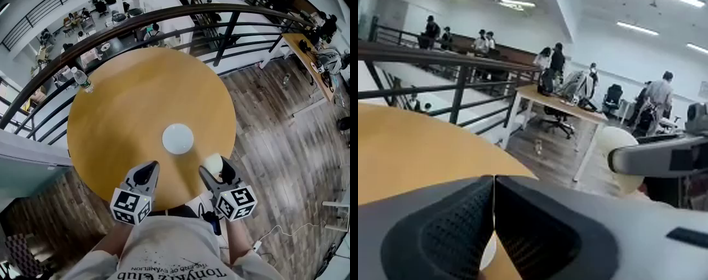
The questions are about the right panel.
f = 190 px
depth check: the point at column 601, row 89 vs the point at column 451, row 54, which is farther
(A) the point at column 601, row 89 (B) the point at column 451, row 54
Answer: (A)
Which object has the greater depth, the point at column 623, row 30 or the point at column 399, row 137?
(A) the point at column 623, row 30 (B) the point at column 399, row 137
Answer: (A)
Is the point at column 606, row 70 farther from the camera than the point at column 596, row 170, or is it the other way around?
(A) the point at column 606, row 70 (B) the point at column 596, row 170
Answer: (A)
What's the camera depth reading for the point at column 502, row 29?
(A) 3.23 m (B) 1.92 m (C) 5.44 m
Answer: (C)
